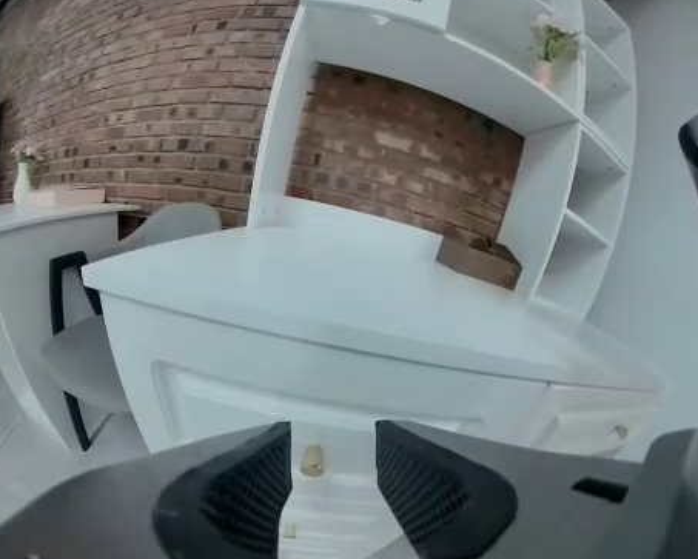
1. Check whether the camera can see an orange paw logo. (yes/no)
no
